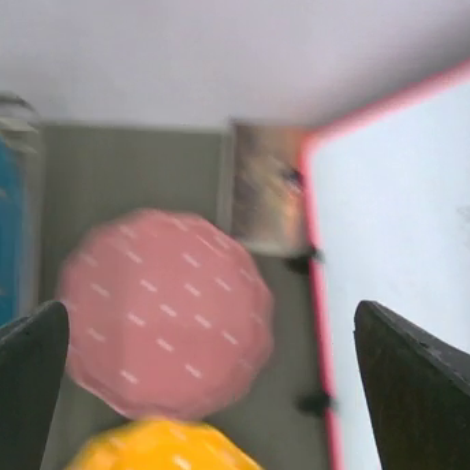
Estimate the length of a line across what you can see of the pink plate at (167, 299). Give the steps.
Actual span ≈ 19.2 cm
Edges: (165, 212), (165, 416)
Apparent span = 416 − 212 = 204 px
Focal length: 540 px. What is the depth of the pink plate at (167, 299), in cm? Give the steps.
Depth = focal length × actual span / apparent span = 540 × 19.2 / 204 = 50.8 cm
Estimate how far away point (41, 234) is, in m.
0.523
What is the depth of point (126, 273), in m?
0.514
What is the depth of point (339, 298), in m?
0.507
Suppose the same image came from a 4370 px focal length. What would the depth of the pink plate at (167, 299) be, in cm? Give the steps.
Depth = focal length × actual span / apparent span = 4370 × 19.2 / 204 = 411.3 cm
